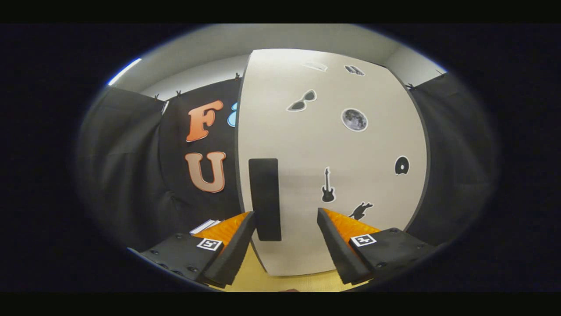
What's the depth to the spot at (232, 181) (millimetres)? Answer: ~665 mm
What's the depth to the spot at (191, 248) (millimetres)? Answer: ~61 mm
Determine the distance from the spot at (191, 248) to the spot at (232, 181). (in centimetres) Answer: ~63.4 cm
